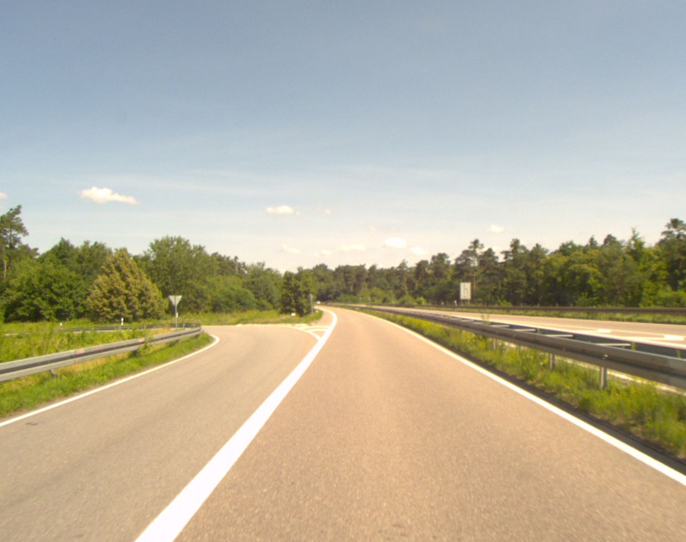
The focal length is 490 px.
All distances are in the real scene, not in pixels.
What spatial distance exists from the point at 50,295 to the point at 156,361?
72.6 metres

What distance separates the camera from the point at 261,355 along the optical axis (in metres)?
16.3

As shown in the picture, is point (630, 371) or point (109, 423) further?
point (109, 423)

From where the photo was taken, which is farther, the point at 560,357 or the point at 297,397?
the point at 297,397

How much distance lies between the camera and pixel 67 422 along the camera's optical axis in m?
7.61

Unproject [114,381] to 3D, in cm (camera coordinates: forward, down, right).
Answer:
(1139, 256, -524)

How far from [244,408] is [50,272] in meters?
80.3

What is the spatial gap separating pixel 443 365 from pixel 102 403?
7.60 m

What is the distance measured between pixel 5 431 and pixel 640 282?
3337cm

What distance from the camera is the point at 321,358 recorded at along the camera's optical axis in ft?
47.6

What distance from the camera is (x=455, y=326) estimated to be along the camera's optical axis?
16.7m

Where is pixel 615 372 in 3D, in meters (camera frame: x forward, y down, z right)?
(6.08, 1.30, 3.46)

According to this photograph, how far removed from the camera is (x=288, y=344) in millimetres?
20338

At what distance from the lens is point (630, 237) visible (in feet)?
109

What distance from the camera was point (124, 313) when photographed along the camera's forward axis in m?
54.8

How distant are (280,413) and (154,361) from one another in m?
8.53

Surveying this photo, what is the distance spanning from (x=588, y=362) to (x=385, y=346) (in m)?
11.0

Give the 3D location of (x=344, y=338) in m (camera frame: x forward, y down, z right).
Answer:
(21.83, 3.05, 0.13)

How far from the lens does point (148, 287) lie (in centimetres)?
5719

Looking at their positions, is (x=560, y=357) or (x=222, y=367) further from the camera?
(x=222, y=367)

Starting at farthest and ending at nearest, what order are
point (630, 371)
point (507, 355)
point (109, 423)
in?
1. point (507, 355)
2. point (109, 423)
3. point (630, 371)

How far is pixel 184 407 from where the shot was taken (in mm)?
8365

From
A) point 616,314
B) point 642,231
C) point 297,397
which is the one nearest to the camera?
point 297,397
